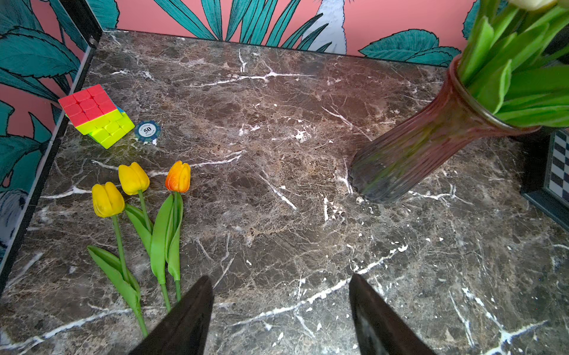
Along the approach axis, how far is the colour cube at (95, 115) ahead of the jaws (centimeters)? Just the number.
22.4
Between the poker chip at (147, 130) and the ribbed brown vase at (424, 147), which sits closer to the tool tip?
ribbed brown vase
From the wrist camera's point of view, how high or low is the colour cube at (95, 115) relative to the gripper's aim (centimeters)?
up by 2.8
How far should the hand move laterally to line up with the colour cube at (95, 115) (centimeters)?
left by 26.0
